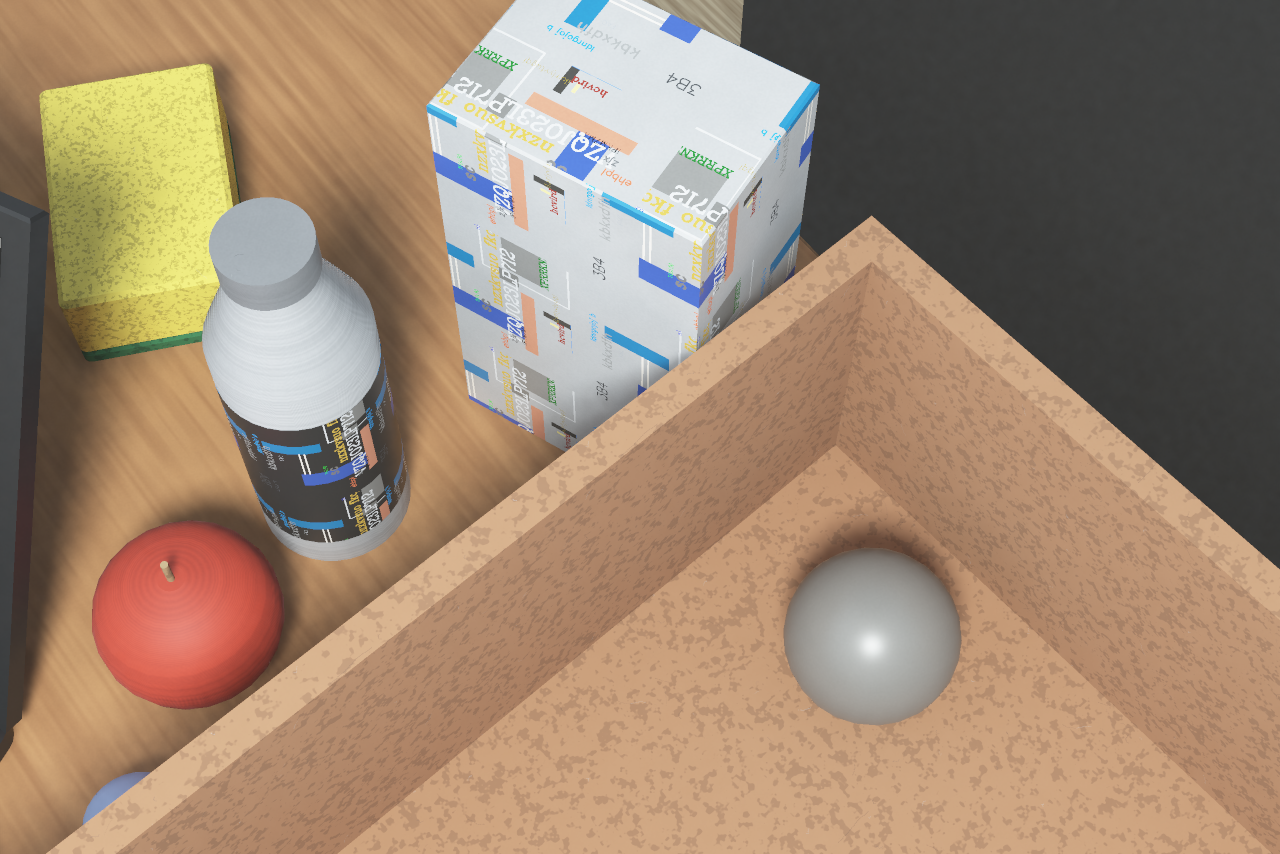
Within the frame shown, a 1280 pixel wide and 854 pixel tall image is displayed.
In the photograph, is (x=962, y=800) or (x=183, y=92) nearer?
(x=962, y=800)

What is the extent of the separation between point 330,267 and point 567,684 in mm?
165

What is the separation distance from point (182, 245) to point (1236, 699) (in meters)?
0.385

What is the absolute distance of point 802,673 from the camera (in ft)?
1.992

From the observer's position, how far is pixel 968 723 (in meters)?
0.635

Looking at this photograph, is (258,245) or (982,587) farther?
(982,587)

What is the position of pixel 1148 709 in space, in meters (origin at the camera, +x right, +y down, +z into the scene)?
(0.164, 0.091, 0.620)

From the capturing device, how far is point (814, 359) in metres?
0.607

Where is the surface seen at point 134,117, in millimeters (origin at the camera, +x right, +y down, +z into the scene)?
(-186, -114, 709)

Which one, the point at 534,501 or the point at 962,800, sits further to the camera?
the point at 962,800

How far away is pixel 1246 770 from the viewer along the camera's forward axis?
0.593 meters

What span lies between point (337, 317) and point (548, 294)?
7.0 centimetres

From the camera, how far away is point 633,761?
0.628 meters

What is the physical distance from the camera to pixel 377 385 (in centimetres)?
59.6

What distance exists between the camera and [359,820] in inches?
23.84

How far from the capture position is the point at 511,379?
662 mm

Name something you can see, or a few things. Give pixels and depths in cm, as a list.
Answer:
- sponge (137, 206): 68.9 cm
- box (610, 202): 53.4 cm

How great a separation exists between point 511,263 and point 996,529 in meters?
0.180
